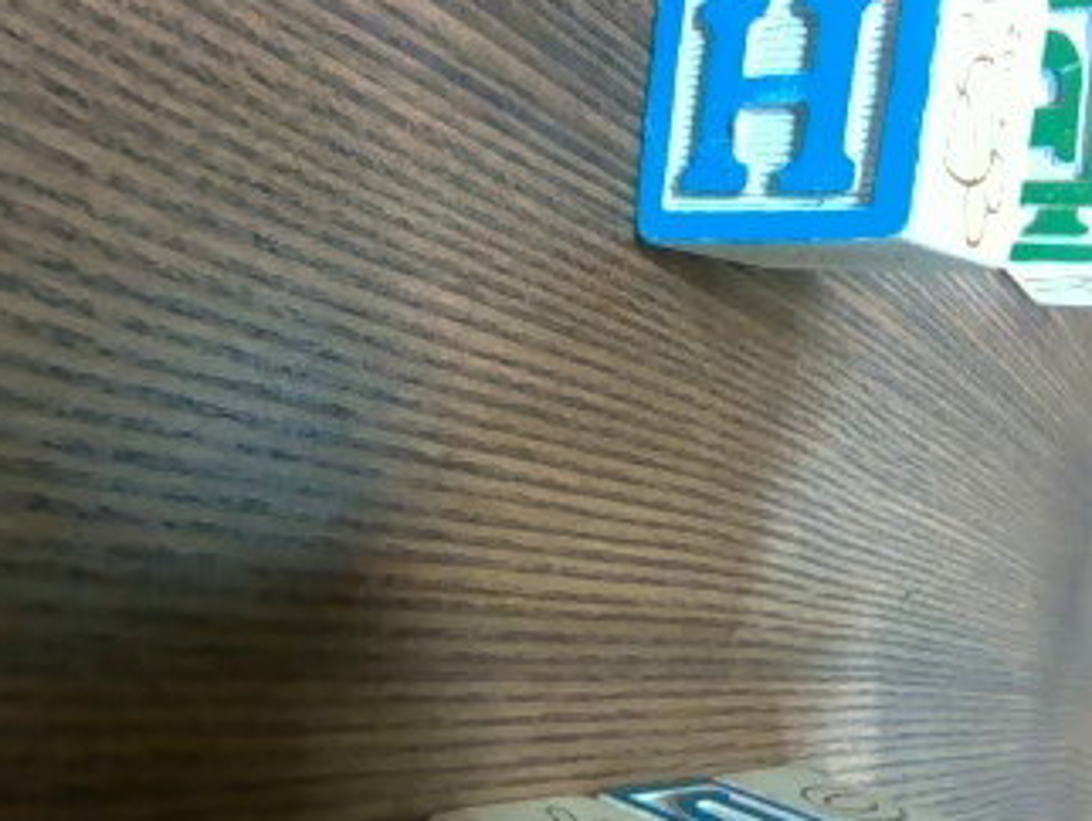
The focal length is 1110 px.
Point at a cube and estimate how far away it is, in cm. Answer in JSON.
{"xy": [849, 25], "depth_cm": 10.1}
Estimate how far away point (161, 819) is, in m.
0.086
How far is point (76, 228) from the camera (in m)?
0.072
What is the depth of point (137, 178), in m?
0.074
